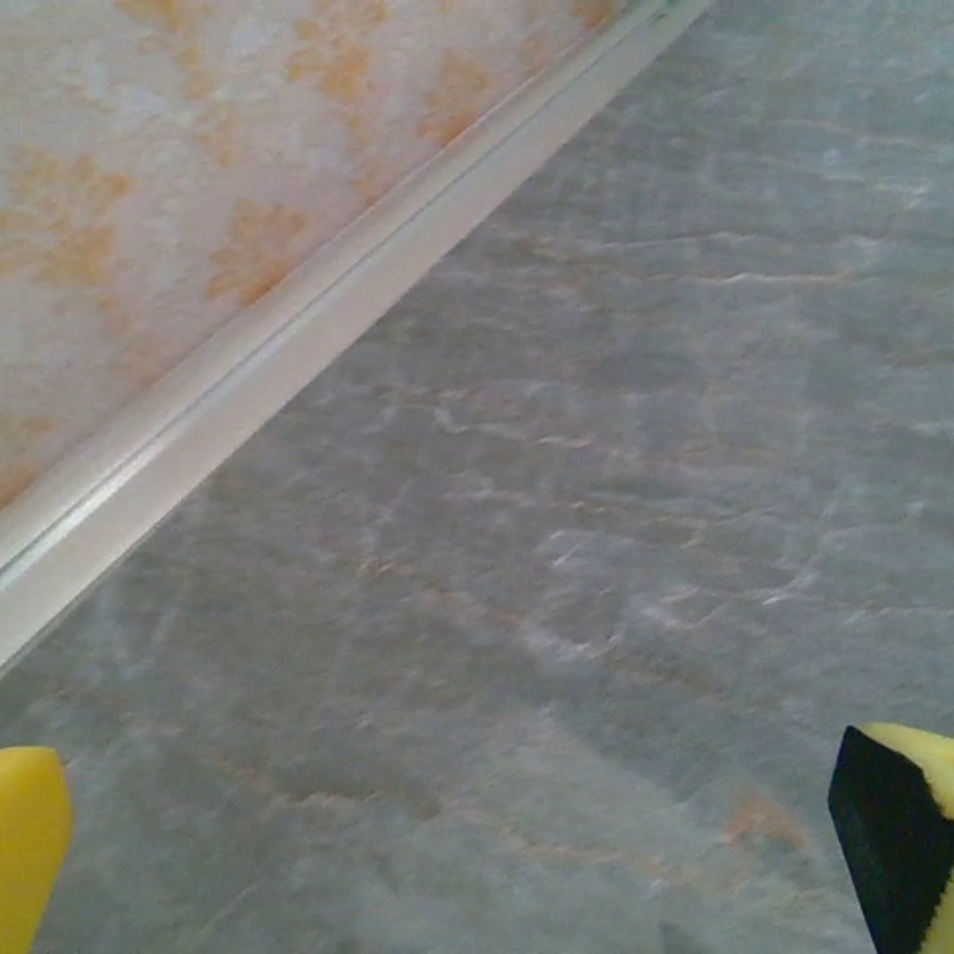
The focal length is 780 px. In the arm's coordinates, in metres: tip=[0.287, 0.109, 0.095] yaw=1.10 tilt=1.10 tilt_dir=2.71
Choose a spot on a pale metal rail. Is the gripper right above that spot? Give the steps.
Pale metal rail: at (211, 426)
Spot straight below the gripper: (484, 892)
Offset right in the picture ≈ -0.085 m
Offset up in the picture ≈ 0.138 m
Picture right, in the arm's axes = (cos(yaw), sin(yaw)) = (cos(1.10), sin(1.10)) = (0.454, 0.891)
Picture up, in the arm's axes = (-sin(yaw), cos(yaw)) = (-0.891, 0.454)
Move = offset right × picture right + offset up × picture up = -0.085 × (0.454, 0.891) + 0.138 × (-0.891, 0.454) = (-0.162, -0.013) m
Target = tip + move = (0.287, 0.109) + (-0.162, -0.013) = (0.125, 0.096) m
Distance to move = √((-0.162)² + (-0.013)²) = 0.163 m
Lined up (within 0.02 m)? 0.163 ≥ 0.02, so no
